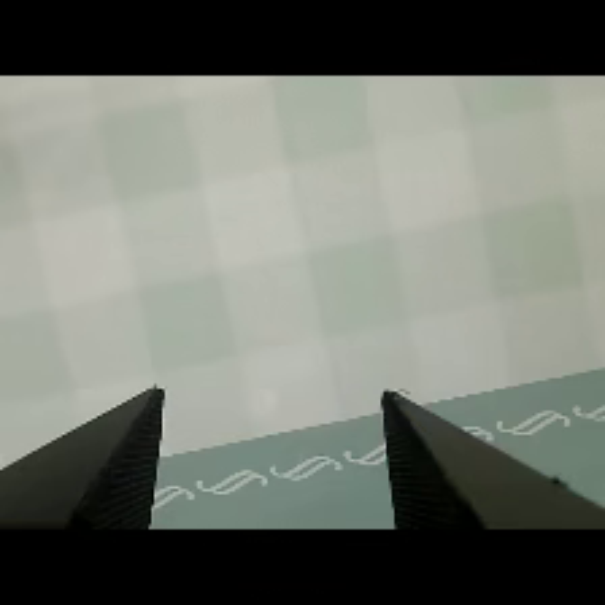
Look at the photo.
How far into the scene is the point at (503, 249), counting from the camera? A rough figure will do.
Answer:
About 28 cm
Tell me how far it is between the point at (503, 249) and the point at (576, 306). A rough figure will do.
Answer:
About 4 cm
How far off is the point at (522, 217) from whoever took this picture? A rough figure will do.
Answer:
About 28 cm
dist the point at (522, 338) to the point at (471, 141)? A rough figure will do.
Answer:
About 9 cm
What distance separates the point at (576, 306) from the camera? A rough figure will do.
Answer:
About 28 cm
